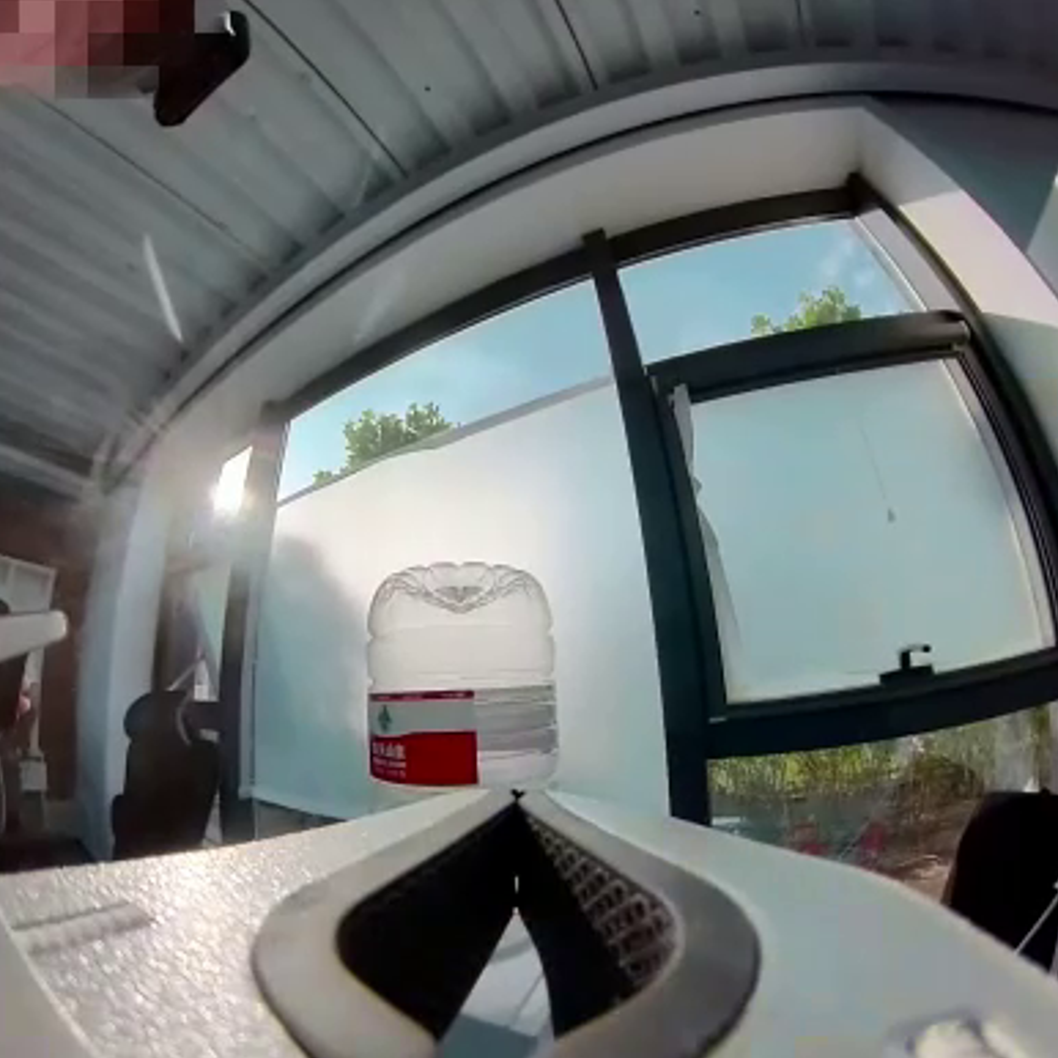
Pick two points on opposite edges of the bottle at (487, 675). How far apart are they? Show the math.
Actual size ≈ 21.0 cm
Edges: (371, 675), (552, 675)
Size in the image = 552 − 371 = 181 px
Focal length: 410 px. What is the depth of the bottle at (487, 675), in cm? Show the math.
Distance = focal length × actual size ÷ size in the image = 410 × 21.0 ÷ 181 = 47.6 cm
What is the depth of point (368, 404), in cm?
155.0
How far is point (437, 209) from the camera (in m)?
1.095
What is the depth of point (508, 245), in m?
1.168
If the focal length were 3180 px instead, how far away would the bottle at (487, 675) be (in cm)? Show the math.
Distance = focal length × actual size ÷ size in the image = 3180 × 21.0 ÷ 181 = 369.0 cm
